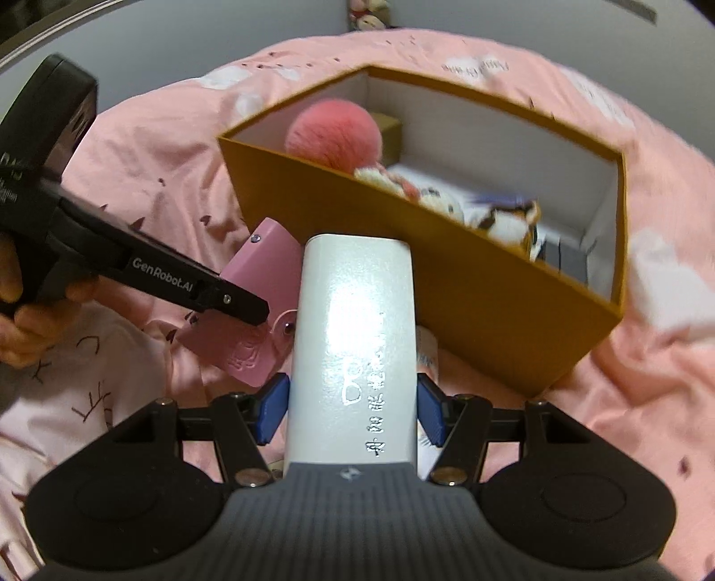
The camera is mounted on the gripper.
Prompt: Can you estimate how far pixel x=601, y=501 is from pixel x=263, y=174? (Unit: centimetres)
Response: 25.4 centimetres.

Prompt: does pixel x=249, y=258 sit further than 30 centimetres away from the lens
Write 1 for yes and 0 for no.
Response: 0

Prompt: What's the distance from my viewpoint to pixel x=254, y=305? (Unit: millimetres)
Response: 173 millimetres.

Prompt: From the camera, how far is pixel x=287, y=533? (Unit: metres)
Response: 0.042 metres.

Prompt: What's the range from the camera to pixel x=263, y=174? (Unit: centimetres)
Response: 22.9 centimetres.

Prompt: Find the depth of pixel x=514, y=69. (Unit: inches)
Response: 21.8 inches.

